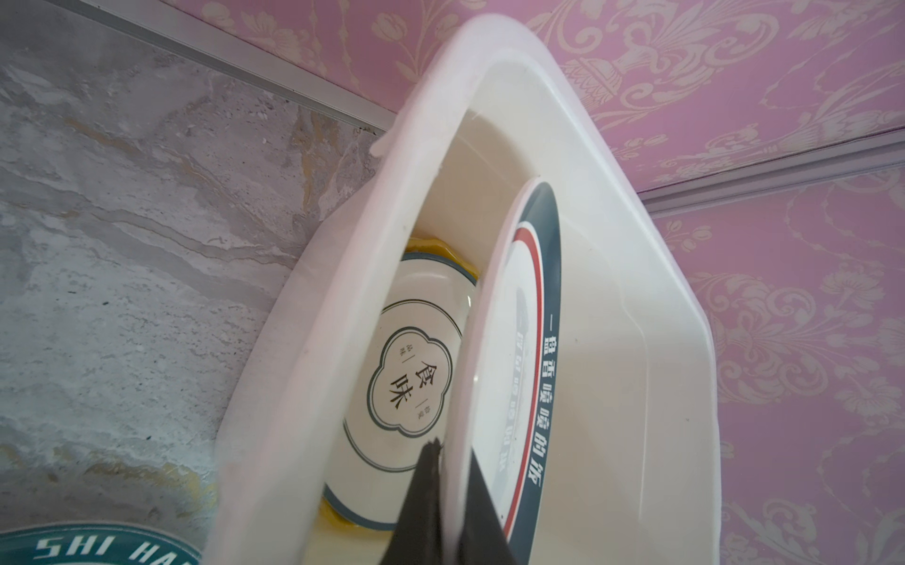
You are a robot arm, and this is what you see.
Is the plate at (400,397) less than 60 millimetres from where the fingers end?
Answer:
No.
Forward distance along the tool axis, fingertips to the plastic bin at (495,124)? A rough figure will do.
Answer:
10 centimetres along the approach axis.
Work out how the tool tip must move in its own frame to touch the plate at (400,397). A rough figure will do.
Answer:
The gripper should go 4 centimetres left, 9 centimetres down and 11 centimetres forward.
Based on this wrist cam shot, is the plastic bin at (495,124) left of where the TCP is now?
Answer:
No.
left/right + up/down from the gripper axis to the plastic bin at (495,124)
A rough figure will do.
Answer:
Go 2 centimetres right and 8 centimetres up.
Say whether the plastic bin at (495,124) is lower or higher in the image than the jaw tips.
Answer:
The plastic bin at (495,124) is higher in the image.
